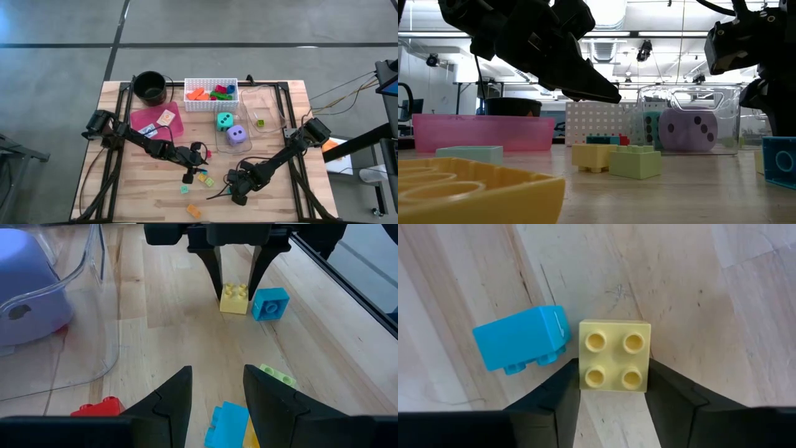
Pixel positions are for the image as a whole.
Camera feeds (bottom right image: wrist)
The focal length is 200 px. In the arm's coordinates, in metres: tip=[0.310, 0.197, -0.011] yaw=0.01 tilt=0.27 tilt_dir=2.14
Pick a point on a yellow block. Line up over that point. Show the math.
Yellow block: pixel (615, 354)
Where the gripper would land: (615, 369)
Offset right in the image ≈ 0.001 m
Offset up in the image ≈ 0.013 m
Image right, in the arm's axes = (cos(yaw), sin(yaw)) = (cos(0.01), sin(0.01)) = (1.000, 0.010)
Image up, in the arm's axes = (-sin(yaw), cos(yaw)) = (-0.010, 1.000)
Move = offset right × image right + offset up × image up = 0.001 × (1.000, 0.010) + 0.013 × (-0.010, 1.000) = (0.001, 0.013) m
Target = tip + move = (0.310, 0.197) + (0.001, 0.013) = (0.311, 0.210) m
Distance to move = √(0.001² + 0.013²) = 0.013 m
Lined up before moving (within 0.02 m)? 0.013 < 0.02, so yes
